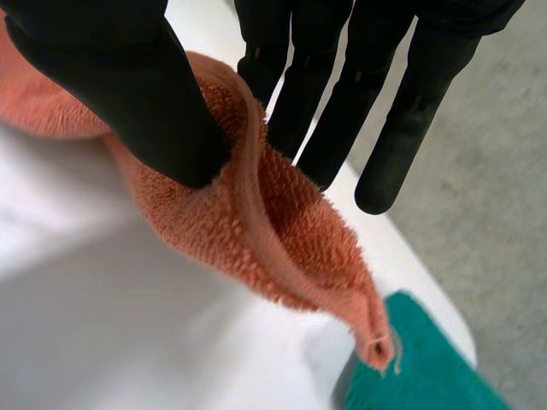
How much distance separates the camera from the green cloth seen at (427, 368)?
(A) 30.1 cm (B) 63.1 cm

A

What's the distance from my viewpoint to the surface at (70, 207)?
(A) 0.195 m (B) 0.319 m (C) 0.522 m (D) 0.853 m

A

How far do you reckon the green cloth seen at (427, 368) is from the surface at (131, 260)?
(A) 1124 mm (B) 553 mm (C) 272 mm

C

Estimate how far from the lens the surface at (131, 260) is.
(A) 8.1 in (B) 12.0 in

A

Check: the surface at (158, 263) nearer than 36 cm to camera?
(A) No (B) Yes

B

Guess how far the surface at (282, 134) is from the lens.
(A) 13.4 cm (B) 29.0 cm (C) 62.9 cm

A

